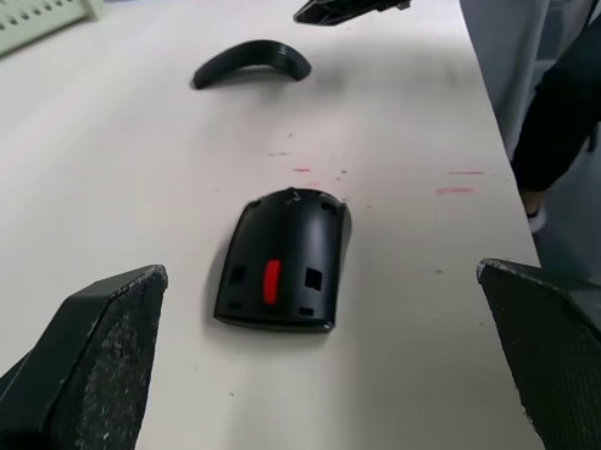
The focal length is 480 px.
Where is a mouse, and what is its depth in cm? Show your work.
Location: (290, 237)
Edges: (229, 250), (341, 268)
Size in the image = sqrt((341 - 229)**2 + (268 - 250)**2) = 113 px
Physical size ~ 5.6 cm
Depth = focal length * physical size / size in the image = 480 * 5.6 / 113 = 23.8 cm
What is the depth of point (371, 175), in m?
0.316
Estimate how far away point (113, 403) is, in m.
0.072
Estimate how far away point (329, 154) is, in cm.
34.2
